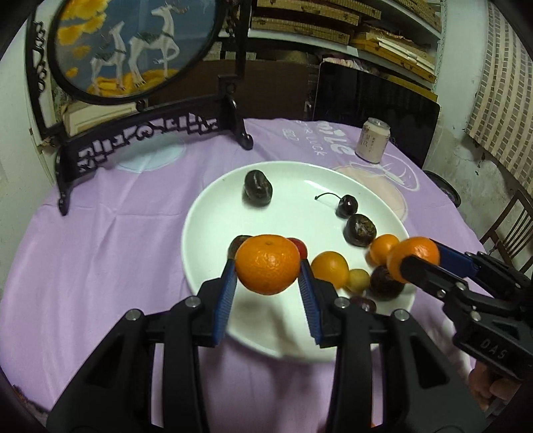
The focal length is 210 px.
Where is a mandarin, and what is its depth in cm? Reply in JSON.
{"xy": [268, 263], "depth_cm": 10.4}
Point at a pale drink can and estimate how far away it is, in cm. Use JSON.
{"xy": [372, 140], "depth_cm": 37.5}
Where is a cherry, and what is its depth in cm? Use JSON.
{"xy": [346, 206], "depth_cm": 24.9}
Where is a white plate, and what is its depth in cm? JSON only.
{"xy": [213, 213], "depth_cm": 22.4}
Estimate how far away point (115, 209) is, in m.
0.237
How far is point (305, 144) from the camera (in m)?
0.431
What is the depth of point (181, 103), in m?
0.315
